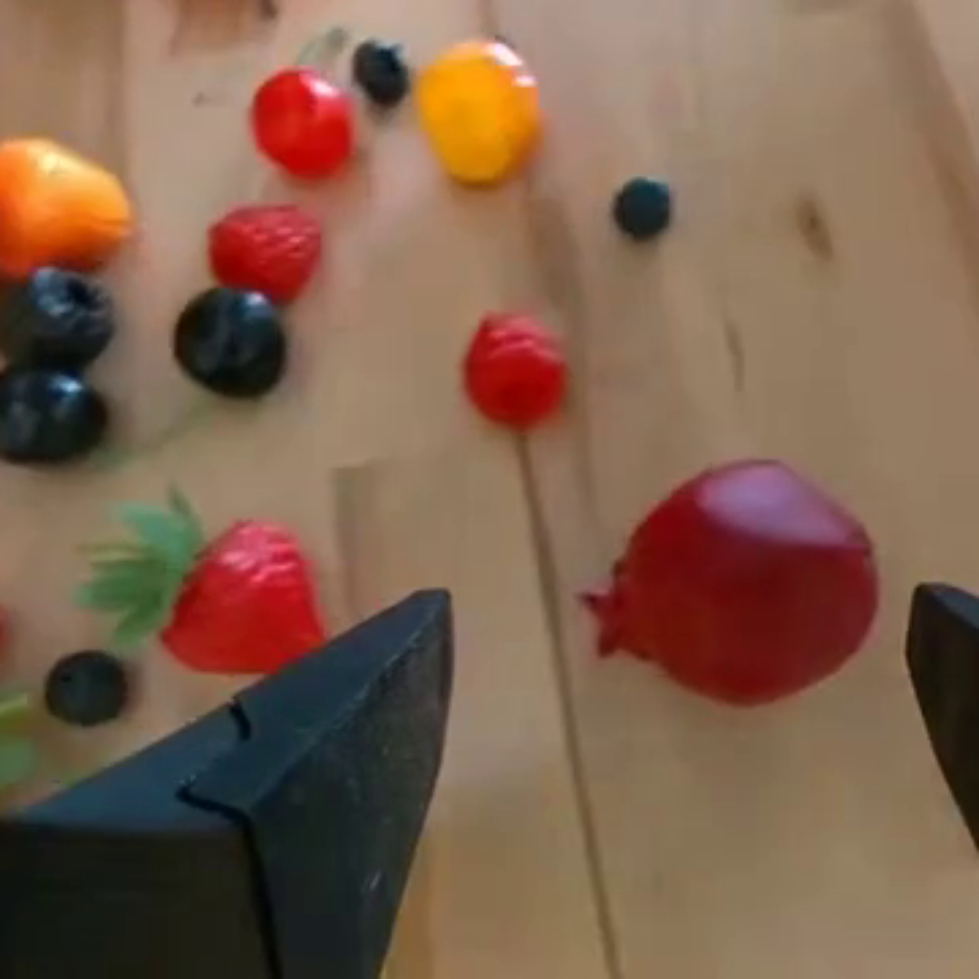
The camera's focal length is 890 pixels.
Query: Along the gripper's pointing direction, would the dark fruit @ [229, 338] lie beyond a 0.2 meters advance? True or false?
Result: false
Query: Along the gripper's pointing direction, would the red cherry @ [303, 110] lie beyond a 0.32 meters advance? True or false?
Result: false
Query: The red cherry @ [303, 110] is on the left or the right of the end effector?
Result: left
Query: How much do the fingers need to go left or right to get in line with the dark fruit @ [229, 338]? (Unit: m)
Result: left 0.098 meters
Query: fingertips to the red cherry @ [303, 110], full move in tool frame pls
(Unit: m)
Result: left 0.089 meters; up 0.067 meters; forward 0.138 meters
